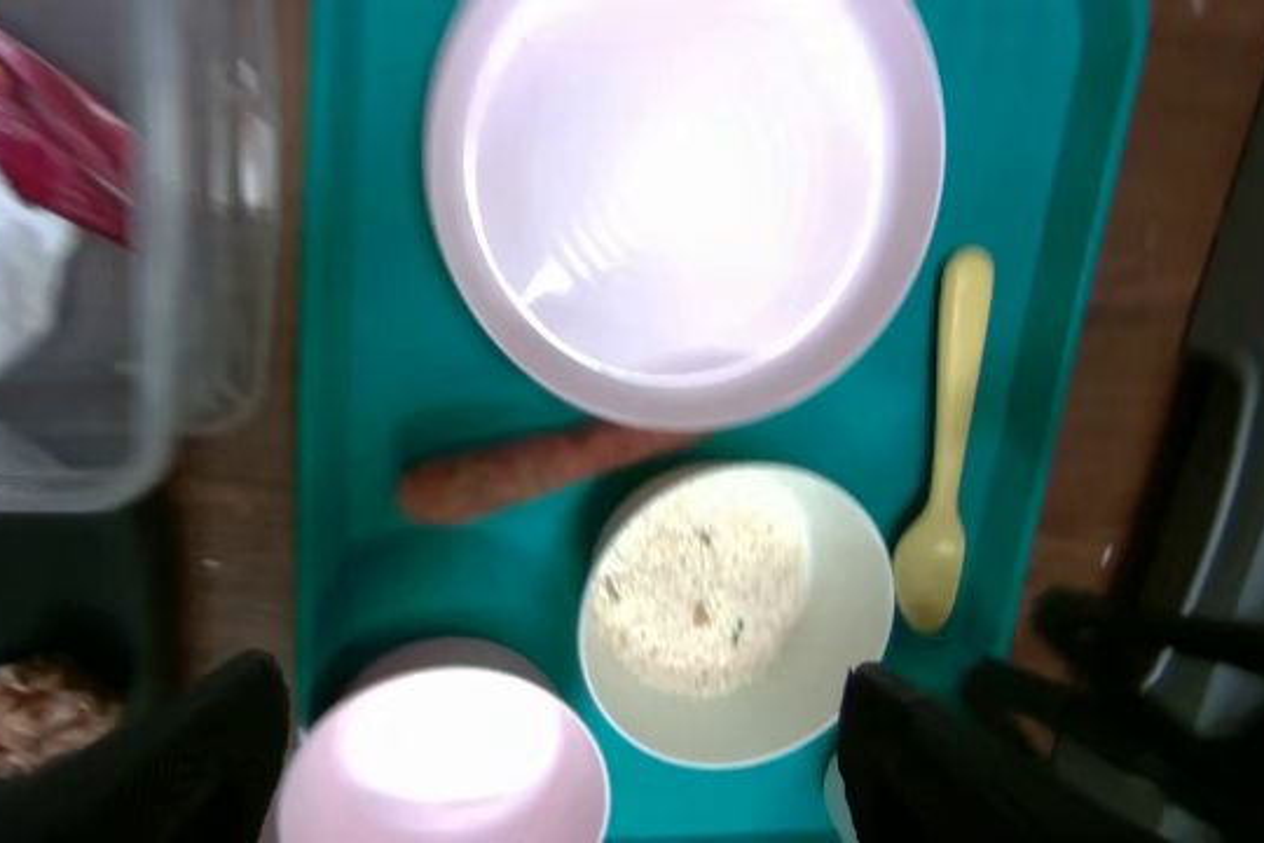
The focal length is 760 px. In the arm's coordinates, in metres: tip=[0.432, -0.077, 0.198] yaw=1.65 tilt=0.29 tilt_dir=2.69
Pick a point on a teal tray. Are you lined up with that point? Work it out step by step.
Teal tray: pixel (415, 389)
Where the gripper would land: (484, 402)
Offset right in the picture ≈ -0.026 m
Offset up in the picture ≈ 0.006 m
Picture right, in the arm's axes = (cos(yaw), sin(yaw)) = (cos(1.65), sin(1.65)) = (-0.079, 0.997)
Picture up, in the arm's axes = (-sin(yaw), cos(yaw)) = (-0.997, -0.079)
Move = offset right × picture right + offset up × picture up = -0.026 × (-0.079, 0.997) + 0.006 × (-0.997, -0.079) = (-0.004, -0.026) m
New position = tip + move = (0.432, -0.077) + (-0.004, -0.026) = (0.428, -0.103) m
Length of the move = √((-0.004)² + (-0.026)²) = 0.026 m
Lined up (within 0.02 m)? 0.026 ≥ 0.02, so no
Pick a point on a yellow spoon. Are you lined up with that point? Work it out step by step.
Yellow spoon: pixel (930, 549)
Where the gripper would land: (484, 402)
Offset right in the picture ≈ 0.188 m
Offset up in the picture ≈ -0.064 m
Picture right, in the arm's axes = (cos(yaw), sin(yaw)) = (cos(1.65), sin(1.65)) = (-0.079, 0.997)
Picture up, in the arm's axes = (-sin(yaw), cos(yaw)) = (-0.997, -0.079)
Move = offset right × picture right + offset up × picture up = 0.188 × (-0.079, 0.997) + (-0.064) × (-0.997, -0.079) = (0.049, 0.192) m
New position = tip + move = (0.432, -0.077) + (0.049, 0.192) = (0.481, 0.115) m
Length of the move = √(0.049² + 0.192²) = 0.198 m
Lined up (within 0.02 m)? 0.198 ≥ 0.02, so no
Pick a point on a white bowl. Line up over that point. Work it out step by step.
White bowl: pixel (733, 729)
Where the gripper would land: (484, 402)
Offset right in the picture ≈ 0.101 m
Offset up in the picture ≈ -0.136 m
Picture right, in the arm's axes = (cos(yaw), sin(yaw)) = (cos(1.65), sin(1.65)) = (-0.079, 0.997)
Picture up, in the arm's axes = (-sin(yaw), cos(yaw)) = (-0.997, -0.079)
Move = offset right × picture right + offset up × picture up = 0.101 × (-0.079, 0.997) + (-0.136) × (-0.997, -0.079) = (0.128, 0.111) m
New position = tip + move = (0.432, -0.077) + (0.128, 0.111) = (0.560, 0.034) m
Length of the move = √(0.128² + 0.111²) = 0.169 m
Lined up to begin with (within 0.02 m)? 0.169 ≥ 0.02, so no
